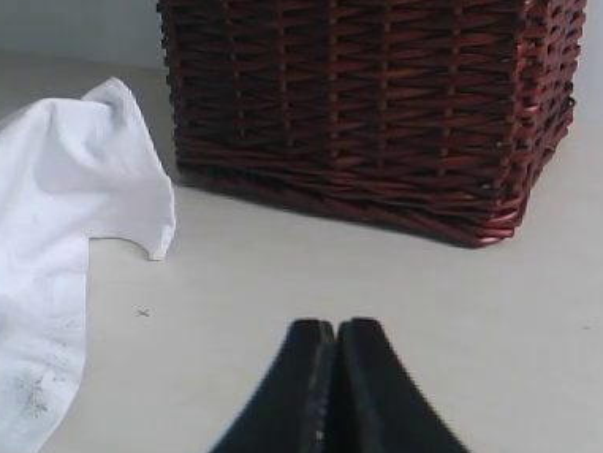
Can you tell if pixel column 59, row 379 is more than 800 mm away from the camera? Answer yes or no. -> No
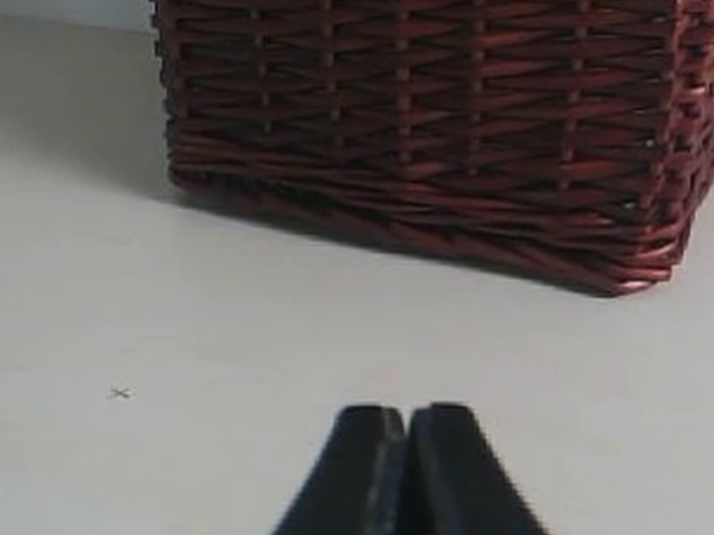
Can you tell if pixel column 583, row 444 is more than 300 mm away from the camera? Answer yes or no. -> Yes
